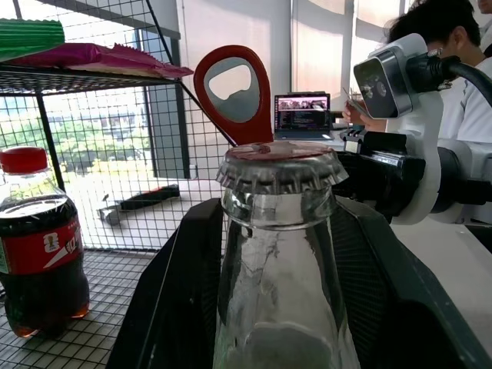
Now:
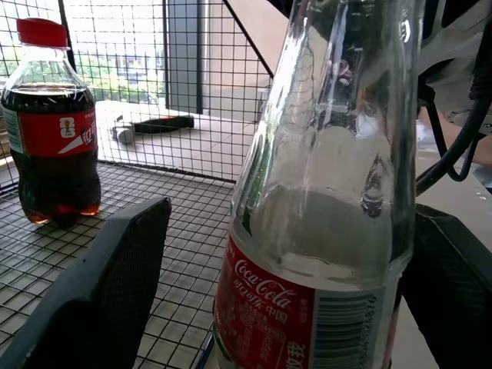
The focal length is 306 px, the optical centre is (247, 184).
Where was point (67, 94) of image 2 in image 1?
[48, 210]
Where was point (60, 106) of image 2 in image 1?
[43, 221]
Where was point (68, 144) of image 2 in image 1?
[53, 257]
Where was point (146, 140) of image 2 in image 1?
[132, 217]
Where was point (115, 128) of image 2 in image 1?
[102, 210]
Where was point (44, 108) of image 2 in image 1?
[28, 226]
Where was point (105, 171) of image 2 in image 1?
[94, 261]
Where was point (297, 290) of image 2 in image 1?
out of view
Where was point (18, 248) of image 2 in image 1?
out of view
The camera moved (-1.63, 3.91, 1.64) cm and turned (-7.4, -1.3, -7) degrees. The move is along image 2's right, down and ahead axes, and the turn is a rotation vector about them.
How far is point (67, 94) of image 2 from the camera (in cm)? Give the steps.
In image 1: (48, 210)
Lens distortion: small
Corrected for the turn = (48, 210) rotated by (7.4, 1.3, 7) degrees = (58, 147)
Parallax in y = 147 - 94 = 53 px
Pixels from centre = 147 - 184 = -37 px
Depth = (focal length * move down - pixels from centre * move ahead) / parallax = (306 * 3.91 - (-37) * 1.64) / 53 = (1196.46 - (-60.68)) / 53 = 1257.14 / 53 = 23.7 cm
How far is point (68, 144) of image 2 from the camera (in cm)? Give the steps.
In image 1: (53, 257)
Lens distortion: small
Corrected for the turn = (53, 257) rotated by (7.4, 1.3, 7) degrees = (61, 193)
Parallax in y = 193 - 144 = 49 px
Pixels from centre = 193 - 184 = 9 px
Depth = (focal length * move down - pixels from centre * move ahead) / parallax = (306 * 3.91 - 9 * 1.64) / 49 = (1196.46 - 14.76) / 49 = 1181.7 / 49 = 24.1 cm
